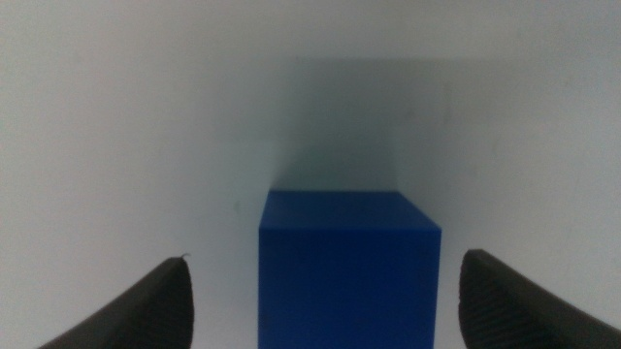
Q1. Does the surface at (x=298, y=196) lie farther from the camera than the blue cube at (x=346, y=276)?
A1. yes

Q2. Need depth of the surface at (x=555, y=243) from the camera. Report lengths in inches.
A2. 7.0 inches

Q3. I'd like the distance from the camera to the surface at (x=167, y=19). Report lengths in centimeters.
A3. 15.8 centimeters

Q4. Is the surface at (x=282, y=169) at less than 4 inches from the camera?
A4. no

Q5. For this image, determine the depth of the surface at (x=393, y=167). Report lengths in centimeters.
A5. 16.9 centimeters

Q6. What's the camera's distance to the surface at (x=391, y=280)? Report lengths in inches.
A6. 4.9 inches

